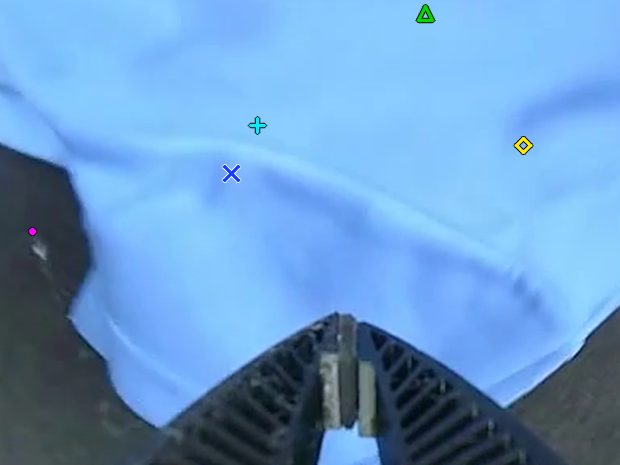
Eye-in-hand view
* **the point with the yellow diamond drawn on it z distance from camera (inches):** 7.3
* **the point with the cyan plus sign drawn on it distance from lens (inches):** 7.6
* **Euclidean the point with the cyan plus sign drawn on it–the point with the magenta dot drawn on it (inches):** 3.0
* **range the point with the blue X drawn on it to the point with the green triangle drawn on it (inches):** 2.6
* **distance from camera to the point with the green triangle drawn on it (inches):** 6.9
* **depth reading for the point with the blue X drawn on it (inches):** 7.8
